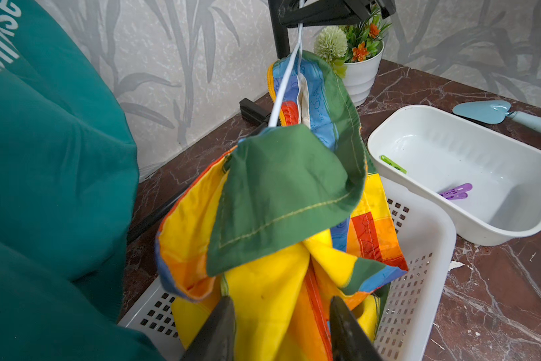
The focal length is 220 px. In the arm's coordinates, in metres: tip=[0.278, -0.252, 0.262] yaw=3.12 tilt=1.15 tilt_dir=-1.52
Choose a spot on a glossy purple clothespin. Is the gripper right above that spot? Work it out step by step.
Glossy purple clothespin: at (457, 193)
Going straight down, the gripper lands at: (315, 353)
Error right in the image ≈ 0.248 m
Error up in the image ≈ 0.192 m
Image right, in the arm's axes = (cos(yaw), sin(yaw)) = (cos(3.12), sin(3.12)) = (-1.000, 0.022)
Image up, in the arm's axes = (-sin(yaw), cos(yaw)) = (-0.022, -1.000)
Move = error right × image right + error up × image up = 0.248 × (-1.000, 0.022) + 0.192 × (-0.022, -1.000) = (-0.252, -0.187) m
New position = tip + move = (0.278, -0.252) + (-0.252, -0.187) = (0.026, -0.439) m
Distance to move = √((-0.252)² + (-0.187)²) = 0.314 m
Lined up (within 0.02 m)? 0.314 ≥ 0.02, so no
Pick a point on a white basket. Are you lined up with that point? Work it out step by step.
White basket: at (424, 223)
Going straight down, the gripper lands at: (315, 353)
Error right in the image ≈ 0.148 m
Error up in the image ≈ 0.113 m
Image right, in the arm's axes = (cos(yaw), sin(yaw)) = (cos(3.12), sin(3.12)) = (-1.000, 0.022)
Image up, in the arm's axes = (-sin(yaw), cos(yaw)) = (-0.022, -1.000)
Move = error right × image right + error up × image up = 0.148 × (-1.000, 0.022) + 0.113 × (-0.022, -1.000) = (-0.150, -0.110) m
New position = tip + move = (0.278, -0.252) + (-0.150, -0.110) = (0.128, -0.362) m
Distance to move = √((-0.150)² + (-0.110)²) = 0.186 m
Lined up (within 0.02 m)? 0.186 ≥ 0.02, so no
